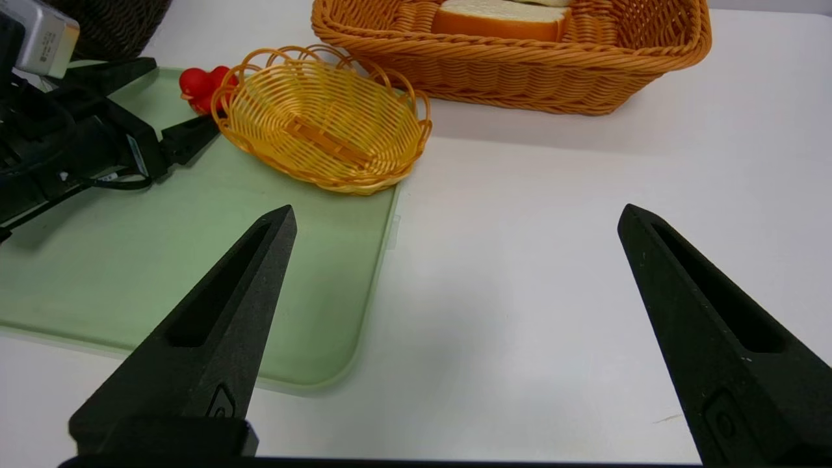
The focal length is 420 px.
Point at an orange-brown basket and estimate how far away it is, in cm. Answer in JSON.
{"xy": [564, 83], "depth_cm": 33.7}
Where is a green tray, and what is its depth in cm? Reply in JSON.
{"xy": [102, 262], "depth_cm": 33.3}
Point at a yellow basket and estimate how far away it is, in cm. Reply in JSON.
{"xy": [327, 124], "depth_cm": 36.7}
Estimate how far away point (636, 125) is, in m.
0.372
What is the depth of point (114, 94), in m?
0.422
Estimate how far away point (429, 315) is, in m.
0.300
